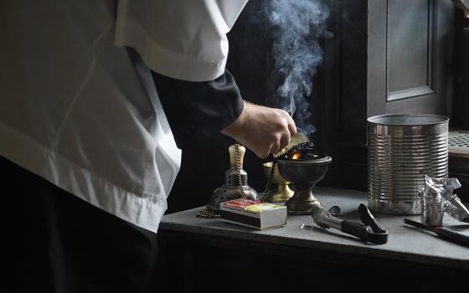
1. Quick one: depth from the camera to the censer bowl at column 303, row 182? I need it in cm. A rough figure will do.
About 204 cm
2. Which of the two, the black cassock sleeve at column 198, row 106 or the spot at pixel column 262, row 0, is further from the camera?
The spot at pixel column 262, row 0
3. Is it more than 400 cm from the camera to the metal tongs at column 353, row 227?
No
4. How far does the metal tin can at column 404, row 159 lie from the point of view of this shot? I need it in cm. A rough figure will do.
About 200 cm
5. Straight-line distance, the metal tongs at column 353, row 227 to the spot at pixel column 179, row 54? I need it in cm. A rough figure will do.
About 46 cm
